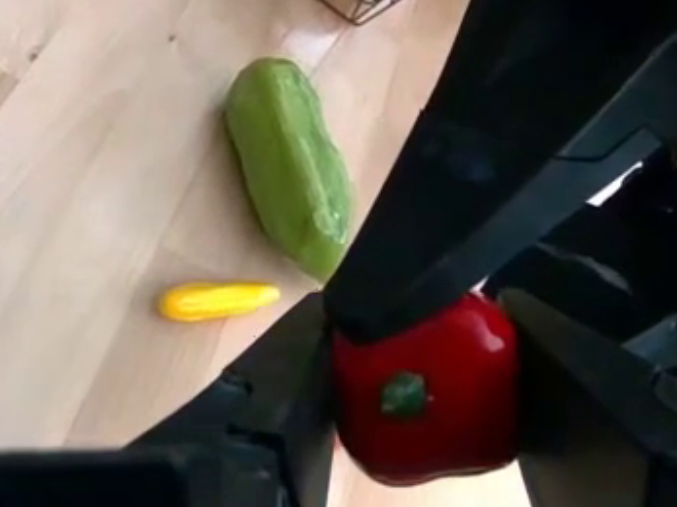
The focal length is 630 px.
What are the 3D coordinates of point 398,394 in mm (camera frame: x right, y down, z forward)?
(8, 19, 89)

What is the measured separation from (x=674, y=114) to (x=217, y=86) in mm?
312

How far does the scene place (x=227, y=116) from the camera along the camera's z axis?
351 millimetres

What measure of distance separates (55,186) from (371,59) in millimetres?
238

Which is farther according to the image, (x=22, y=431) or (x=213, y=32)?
(x=213, y=32)

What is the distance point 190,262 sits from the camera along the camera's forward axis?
32.9 cm

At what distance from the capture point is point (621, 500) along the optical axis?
66 millimetres

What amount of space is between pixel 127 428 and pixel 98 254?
82mm

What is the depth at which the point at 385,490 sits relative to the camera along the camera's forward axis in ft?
1.169

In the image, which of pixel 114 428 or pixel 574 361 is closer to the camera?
pixel 574 361

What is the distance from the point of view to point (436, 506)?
37.1 cm

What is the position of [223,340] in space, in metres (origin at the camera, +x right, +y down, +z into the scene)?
(-0.059, 0.044, 0.328)

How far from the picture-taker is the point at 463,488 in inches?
15.14

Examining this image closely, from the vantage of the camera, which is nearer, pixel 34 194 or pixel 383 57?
pixel 34 194

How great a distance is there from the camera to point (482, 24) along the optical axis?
3.98 inches

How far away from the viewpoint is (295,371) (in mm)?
77

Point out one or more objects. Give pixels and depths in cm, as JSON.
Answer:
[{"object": "red pepper", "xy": [422, 394], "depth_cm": 8.9}]
